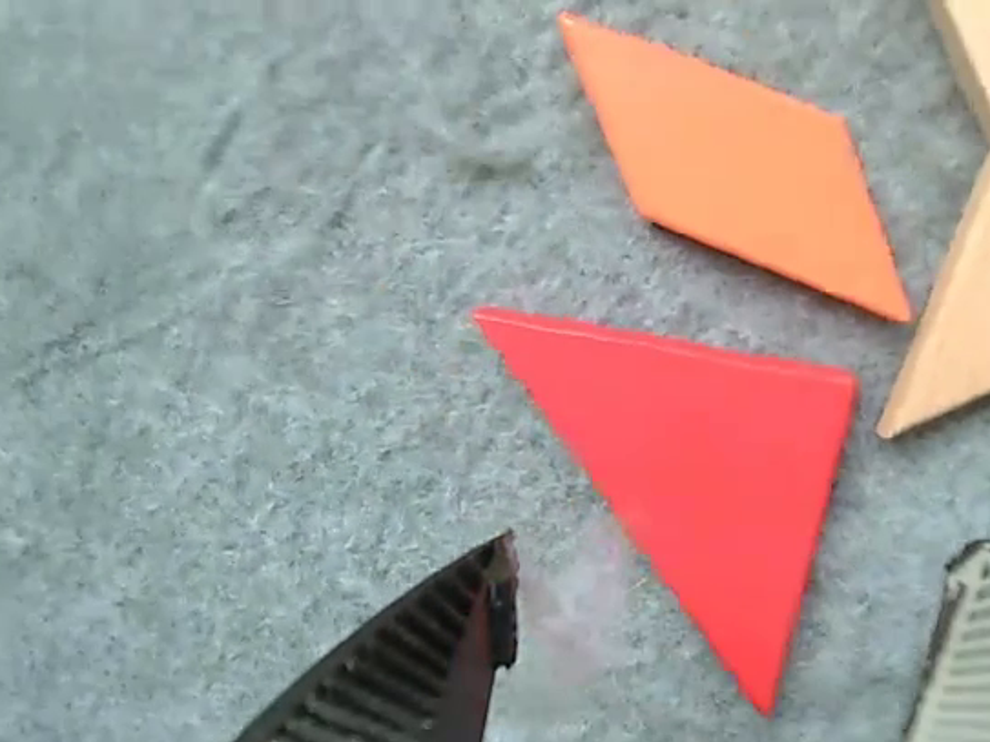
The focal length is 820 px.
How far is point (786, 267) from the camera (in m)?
0.135
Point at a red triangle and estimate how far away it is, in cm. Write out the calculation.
Position in the image: (711, 447)
Endpoints: (619, 514), (820, 366)
Span in pixels = sqrt((820 - 619)^2 + (514 - 366)^2) = 250 px
Actual span: about 4.5 cm
Depth = focal length * actual span / span in pixels = 820 * 4.5 / 250 = 14.8 cm
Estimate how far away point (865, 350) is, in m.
0.146
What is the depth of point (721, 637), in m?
0.156
